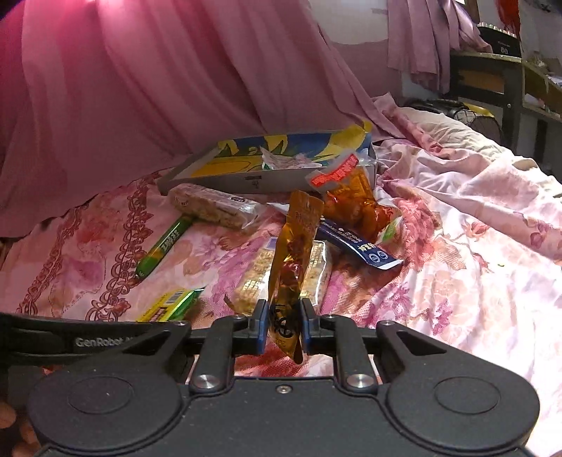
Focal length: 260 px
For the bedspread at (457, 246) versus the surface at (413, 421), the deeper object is the bedspread at (457, 246).
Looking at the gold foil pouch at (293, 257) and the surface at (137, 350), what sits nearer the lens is the surface at (137, 350).
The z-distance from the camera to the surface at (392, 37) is 63.9 cm.
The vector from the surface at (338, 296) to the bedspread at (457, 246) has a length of 15.5 cm.
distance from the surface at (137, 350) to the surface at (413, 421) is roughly 7.9 cm
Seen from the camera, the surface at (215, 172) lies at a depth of 50.1 cm.
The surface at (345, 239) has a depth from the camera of 26.4 cm.
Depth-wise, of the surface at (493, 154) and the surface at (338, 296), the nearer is the surface at (338, 296).
